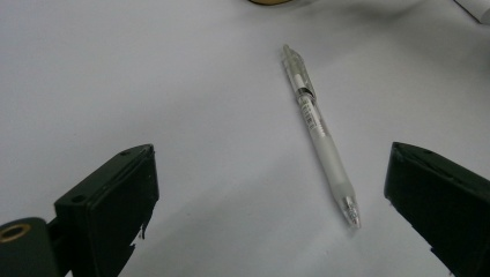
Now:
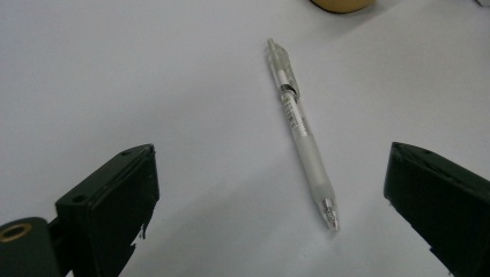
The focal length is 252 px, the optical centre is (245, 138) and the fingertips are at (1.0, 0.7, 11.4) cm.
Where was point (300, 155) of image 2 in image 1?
[319, 154]
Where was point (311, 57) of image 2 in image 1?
[325, 63]
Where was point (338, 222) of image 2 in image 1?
[359, 219]
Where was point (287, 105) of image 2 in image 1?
[305, 107]
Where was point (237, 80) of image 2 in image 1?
[255, 82]
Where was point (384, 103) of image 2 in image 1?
[395, 108]
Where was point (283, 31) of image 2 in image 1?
[296, 38]
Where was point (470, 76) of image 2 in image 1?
[474, 86]
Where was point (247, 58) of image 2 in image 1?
[264, 62]
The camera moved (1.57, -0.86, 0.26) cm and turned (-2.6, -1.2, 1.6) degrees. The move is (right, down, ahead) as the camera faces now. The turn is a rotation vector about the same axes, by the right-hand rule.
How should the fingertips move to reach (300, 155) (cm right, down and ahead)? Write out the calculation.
Same point in image 1: (319, 154)
Lens distortion: small
Without the rotation = (319, 154) rotated by (2.6, 1.2, -1.6) degrees = (325, 140)
Disparity in x = 325 - 300 = 25 px
Pixels from centre = 325 - 245 = 80 px
Depth = (focal length * move right - pixels from centre * move ahead) / disparity = (252 * 1.57 - 80 * 0.26) / 25 = (395.64 - 20.8) / 25 = 374.84 / 25 = 15.0 cm
Right of the camera = (x - centre x) * depth / focal length = (300 - 245) * 15.0 / 252 = 3.3 cm
Down from the camera = (y - centre y) * depth / focal length = (155 - 138) * 15.0 / 252 = 1.0 cm
From the fingertips = (right, down, depth) - fingertips = (3.3, 1.0, 15.0) - (1.0, 0.7, 11.4) = (2.3, 0.3, 3.6) cm
Between the fingers? no
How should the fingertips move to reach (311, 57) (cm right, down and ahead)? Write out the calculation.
Same point in image 1: (325, 63)
Lens distortion: small
Without the rotation = (325, 63) rotated by (2.6, 1.2, -1.6) degrees = (330, 47)
Disparity in x = 330 - 311 = 19 px
Pixels from centre = 330 - 245 = 85 px
Depth = (focal length * move right - pixels from centre * move ahead) / disparity = (252 * 1.57 - 85 * 0.26) / 19 = (395.64 - 22.1) / 19 = 373.54 / 19 = 19.7 cm
Right of the camera = (x - centre x) * depth / focal length = (311 - 245) * 19.7 / 252 = 5.2 cm
Down from the camera = (y - centre y) * depth / focal length = (57 - 138) * 19.7 / 252 = -6.3 cm
From the fingertips = (right, down, depth) - fingertips = (5.2, -6.3, 19.7) - (1.0, 0.7, 11.4) = (4.2, -7.0, 8.3) cm
Between the fingers? no
